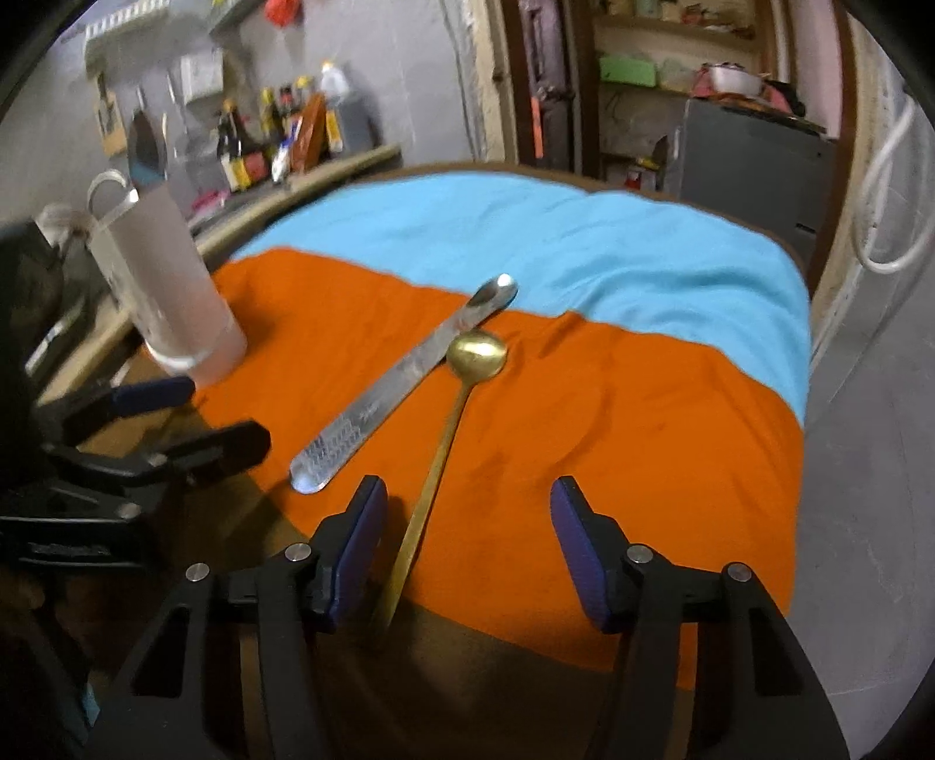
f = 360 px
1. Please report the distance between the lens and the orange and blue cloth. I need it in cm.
15.7
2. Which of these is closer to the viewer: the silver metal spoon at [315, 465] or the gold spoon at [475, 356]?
silver metal spoon
